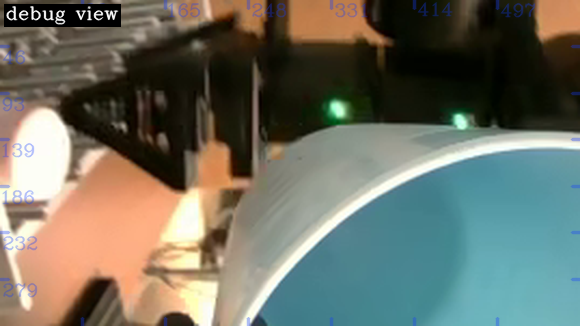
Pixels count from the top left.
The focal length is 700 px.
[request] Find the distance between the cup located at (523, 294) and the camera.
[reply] The camera is 14.5cm from the cup located at (523, 294).
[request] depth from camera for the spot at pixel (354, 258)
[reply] Around 15.6cm.
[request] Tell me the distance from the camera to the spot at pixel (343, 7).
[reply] Looks like 90.7cm.
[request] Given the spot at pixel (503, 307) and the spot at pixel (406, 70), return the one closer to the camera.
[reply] Should be the spot at pixel (503, 307).
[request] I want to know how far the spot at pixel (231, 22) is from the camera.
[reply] I'd estimate 42.1cm.
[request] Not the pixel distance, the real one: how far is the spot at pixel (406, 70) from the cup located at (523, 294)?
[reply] Around 22.0cm.
